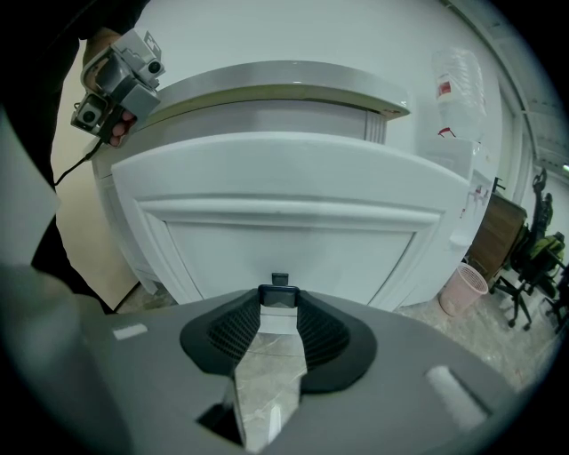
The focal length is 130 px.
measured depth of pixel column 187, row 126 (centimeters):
20.6
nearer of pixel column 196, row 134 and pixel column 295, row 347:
pixel column 196, row 134
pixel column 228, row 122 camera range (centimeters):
21.0
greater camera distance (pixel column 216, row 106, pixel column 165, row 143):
pixel column 165, row 143
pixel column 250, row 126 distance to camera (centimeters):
21.9
